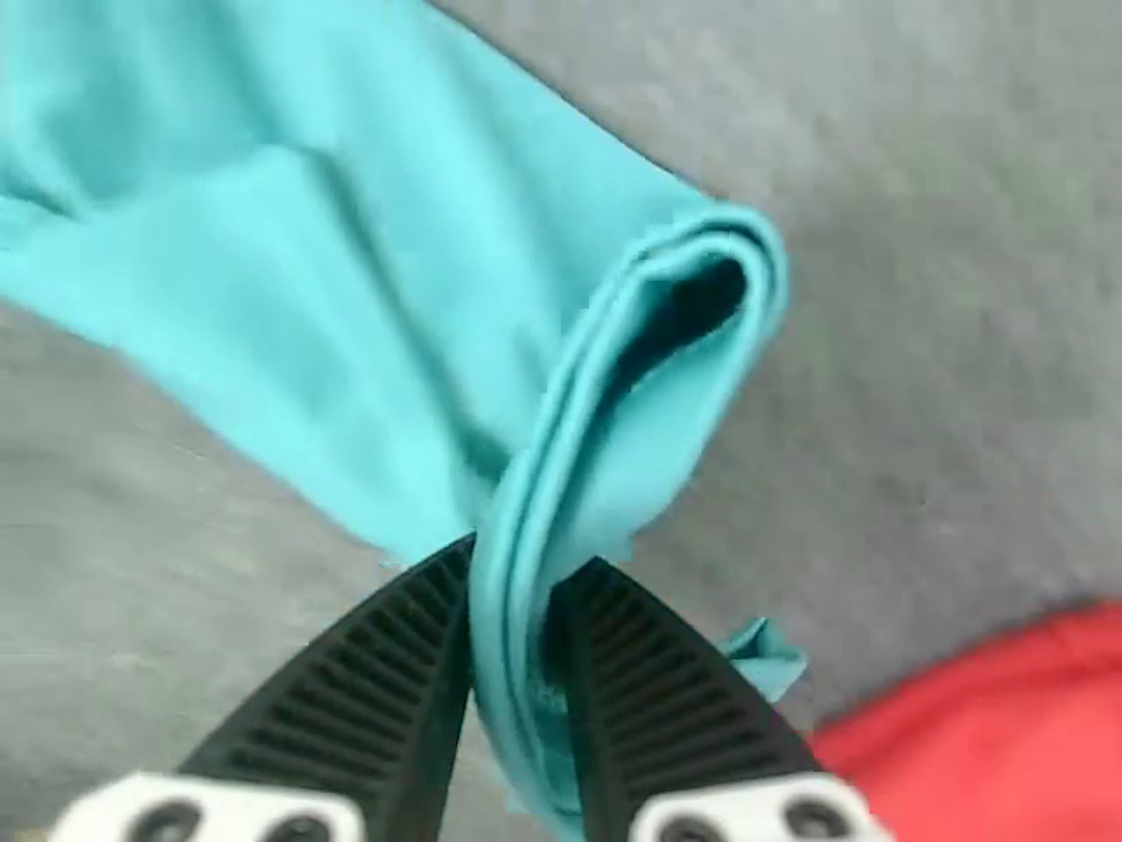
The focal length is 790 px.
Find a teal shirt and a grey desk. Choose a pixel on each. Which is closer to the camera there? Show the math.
Teal shirt: at (335, 264), depth: about 20.7 cm
Grey desk: at (947, 264), depth: about 24.3 cm
Comparison: 20.7 < 24.3
Closer: teal shirt
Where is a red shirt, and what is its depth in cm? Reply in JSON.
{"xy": [1000, 746], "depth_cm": 26.2}
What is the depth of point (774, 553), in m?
0.264
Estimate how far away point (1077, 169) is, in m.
0.239
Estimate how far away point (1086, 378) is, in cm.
25.8
